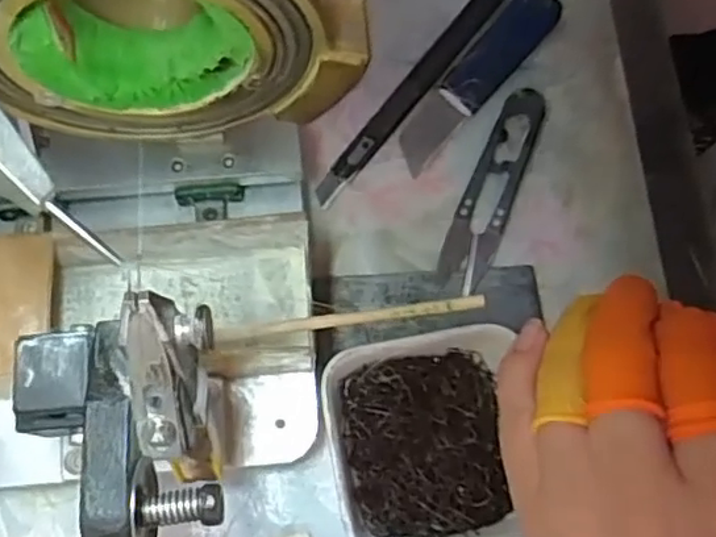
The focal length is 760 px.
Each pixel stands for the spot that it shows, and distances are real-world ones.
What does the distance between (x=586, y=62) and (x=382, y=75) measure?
97mm

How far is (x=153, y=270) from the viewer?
0.987ft

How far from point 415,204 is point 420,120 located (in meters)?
0.039

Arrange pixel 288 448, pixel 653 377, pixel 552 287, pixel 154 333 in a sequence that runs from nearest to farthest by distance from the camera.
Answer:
1. pixel 154 333
2. pixel 653 377
3. pixel 288 448
4. pixel 552 287

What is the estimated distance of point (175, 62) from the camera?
215 mm

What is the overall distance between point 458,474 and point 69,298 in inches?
6.53

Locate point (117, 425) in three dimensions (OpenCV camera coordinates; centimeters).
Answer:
(-5.7, 3.7, 17.9)

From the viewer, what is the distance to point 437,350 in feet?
0.996

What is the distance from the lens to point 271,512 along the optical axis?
0.299 m

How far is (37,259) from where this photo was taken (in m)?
0.266

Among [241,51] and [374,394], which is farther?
[374,394]

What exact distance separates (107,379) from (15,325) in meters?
0.091

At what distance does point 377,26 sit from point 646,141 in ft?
0.447

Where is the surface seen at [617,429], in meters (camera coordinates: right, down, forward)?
(0.066, 0.041, 0.192)

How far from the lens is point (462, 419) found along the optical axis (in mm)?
293

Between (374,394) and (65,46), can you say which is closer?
(65,46)

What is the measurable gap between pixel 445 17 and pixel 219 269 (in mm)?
163

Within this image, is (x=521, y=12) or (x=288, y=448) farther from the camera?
(x=521, y=12)

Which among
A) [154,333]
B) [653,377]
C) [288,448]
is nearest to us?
[154,333]

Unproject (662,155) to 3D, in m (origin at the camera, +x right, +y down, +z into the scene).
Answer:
(0.139, -0.051, 0.347)

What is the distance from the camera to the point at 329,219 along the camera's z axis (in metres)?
0.335

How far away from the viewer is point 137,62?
212 millimetres

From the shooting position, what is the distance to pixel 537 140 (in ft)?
1.132
